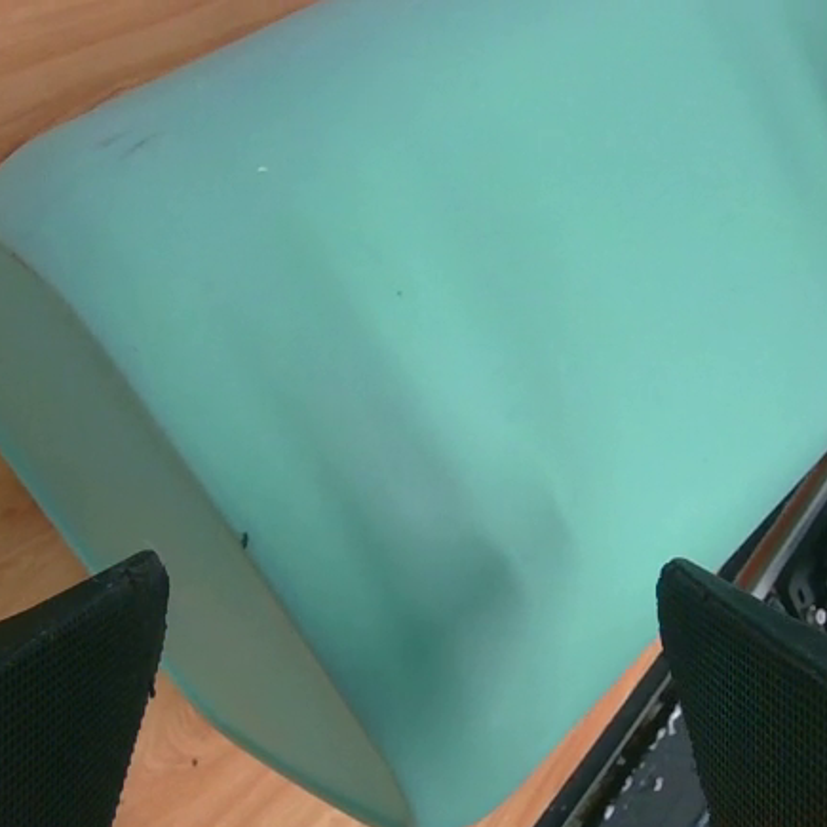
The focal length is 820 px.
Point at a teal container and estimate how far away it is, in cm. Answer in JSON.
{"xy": [434, 305], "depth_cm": 15.7}
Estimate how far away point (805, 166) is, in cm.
21.8
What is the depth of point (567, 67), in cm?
17.9
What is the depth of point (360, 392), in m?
0.149
